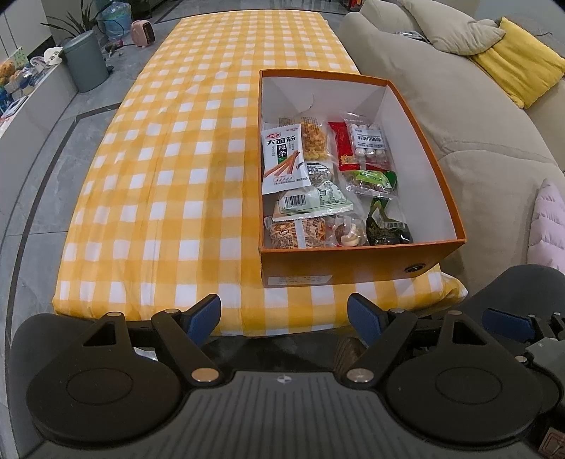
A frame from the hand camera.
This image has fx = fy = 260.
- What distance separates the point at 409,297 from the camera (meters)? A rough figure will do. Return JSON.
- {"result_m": 0.31}
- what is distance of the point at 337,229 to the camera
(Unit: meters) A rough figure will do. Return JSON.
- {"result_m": 0.32}
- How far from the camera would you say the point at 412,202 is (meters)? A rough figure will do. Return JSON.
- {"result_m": 0.34}
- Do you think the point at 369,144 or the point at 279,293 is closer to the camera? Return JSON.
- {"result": "point at 279,293"}
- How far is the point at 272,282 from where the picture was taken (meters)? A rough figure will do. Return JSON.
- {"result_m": 0.29}
